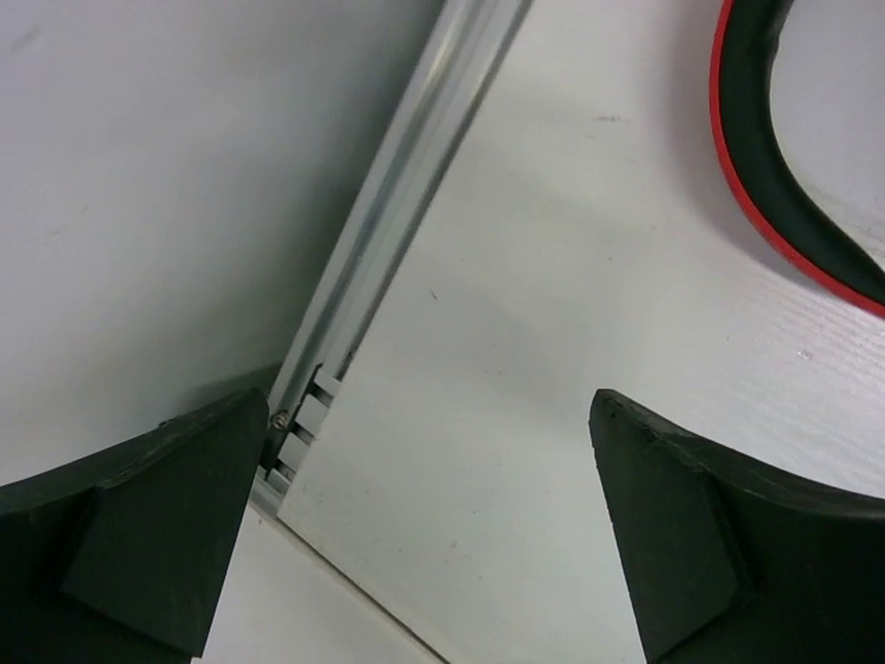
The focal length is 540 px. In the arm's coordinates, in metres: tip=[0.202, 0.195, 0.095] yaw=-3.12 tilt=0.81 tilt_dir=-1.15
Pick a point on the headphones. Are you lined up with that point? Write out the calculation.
Headphones: at (766, 190)
Where the gripper would land if lowered vertically: (519, 343)
Gap right in the picture ≈ 0.087 m
Gap up in the picture ≈ 0.059 m
Picture right, in the arm's axes = (cos(yaw), sin(yaw)) = (cos(-3.12), sin(-3.12)) = (-1.000, -0.022)
Picture up, in the arm's axes = (-sin(yaw), cos(yaw)) = (0.022, -1.000)
Move = gap right · picture right + gap up · picture up = 0.087 · (-1.000, -0.022) + 0.059 · (0.022, -1.000) = (-0.086, -0.061) m
Target = tip + move = (0.202, 0.195) + (-0.086, -0.061) = (0.116, 0.134) m
Distance to move = √((-0.086)² + (-0.061)²) = 0.105 m
Lined up (within 0.02 m)? 0.105 ≥ 0.02, so no
